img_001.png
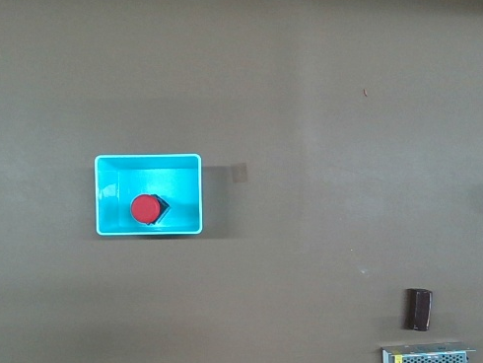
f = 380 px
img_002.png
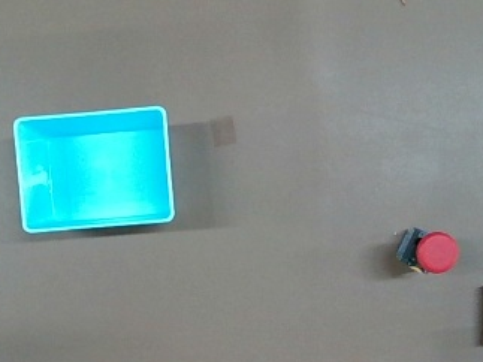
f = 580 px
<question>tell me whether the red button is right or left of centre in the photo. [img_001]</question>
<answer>Left</answer>
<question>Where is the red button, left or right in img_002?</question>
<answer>Right</answer>
